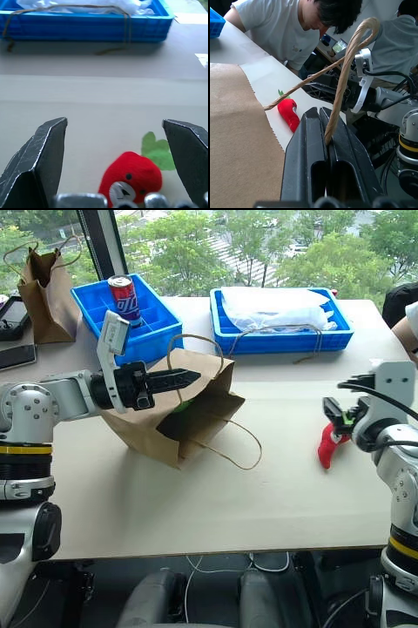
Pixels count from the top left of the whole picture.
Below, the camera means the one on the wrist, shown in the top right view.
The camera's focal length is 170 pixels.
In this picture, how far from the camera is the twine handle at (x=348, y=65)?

6.7 cm or so.

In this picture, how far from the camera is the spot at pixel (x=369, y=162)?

6.1 cm or so.

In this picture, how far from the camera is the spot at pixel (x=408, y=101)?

30.1 cm or so.

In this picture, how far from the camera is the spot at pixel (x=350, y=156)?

6.1 cm or so.

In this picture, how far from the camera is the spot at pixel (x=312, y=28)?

77.6 cm or so.

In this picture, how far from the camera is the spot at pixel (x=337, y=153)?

6.1 cm or so.

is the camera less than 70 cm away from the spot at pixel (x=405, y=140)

Yes.

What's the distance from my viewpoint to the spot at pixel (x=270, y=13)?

Looks like 69.4 cm.

